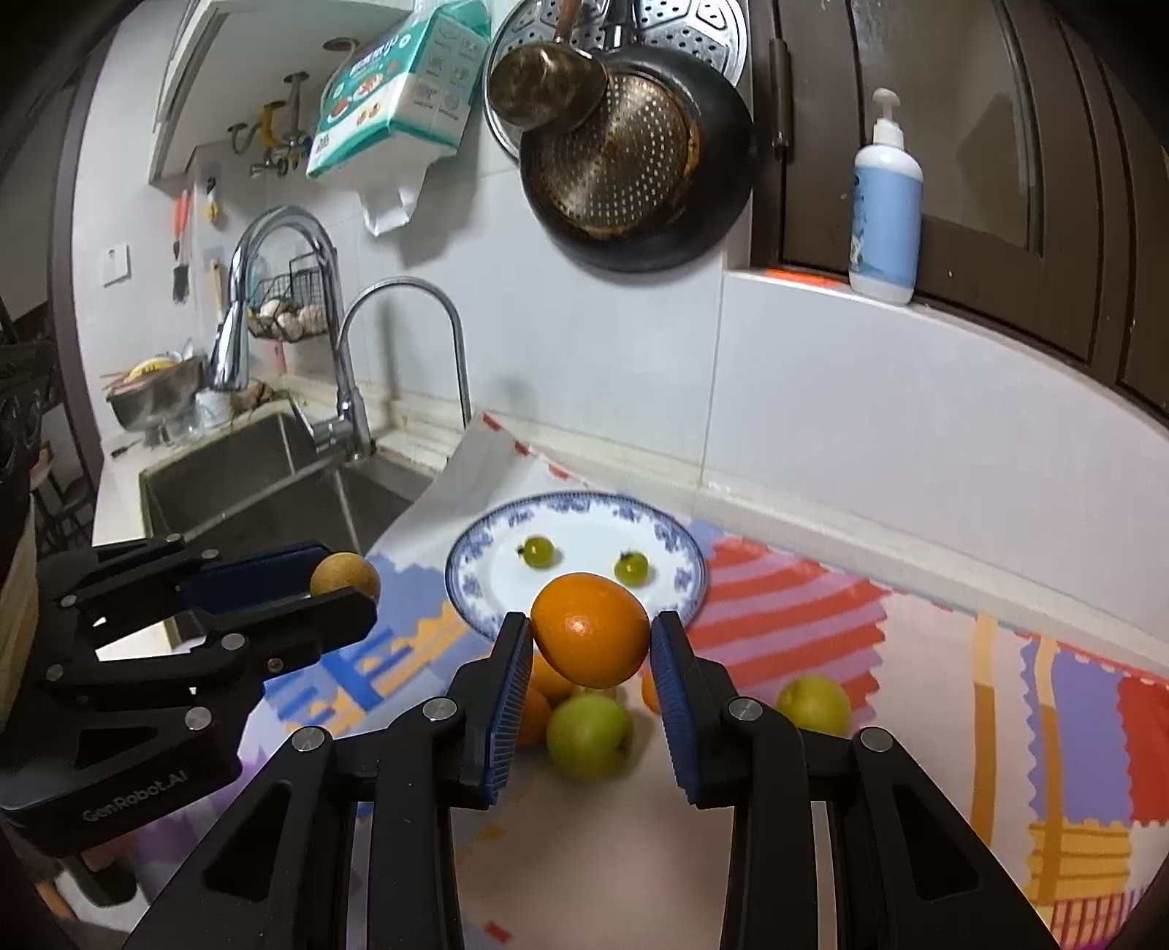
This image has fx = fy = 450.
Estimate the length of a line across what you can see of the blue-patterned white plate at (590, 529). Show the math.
Real span ≈ 22.1 cm
Edge pixels: (445, 572), (700, 551)
Span in the image = √((700 - 445)² + (572 - 551)²) = 256 px
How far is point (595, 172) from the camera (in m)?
0.297
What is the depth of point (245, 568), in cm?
11.8
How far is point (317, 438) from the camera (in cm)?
54.1
